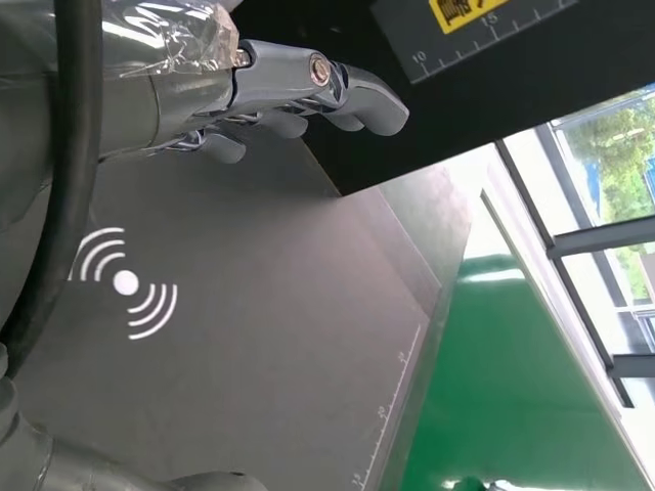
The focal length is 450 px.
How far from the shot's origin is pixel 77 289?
17.3 centimetres

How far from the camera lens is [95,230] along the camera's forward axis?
0.18 meters

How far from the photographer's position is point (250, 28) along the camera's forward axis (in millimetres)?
269

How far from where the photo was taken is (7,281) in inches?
6.10
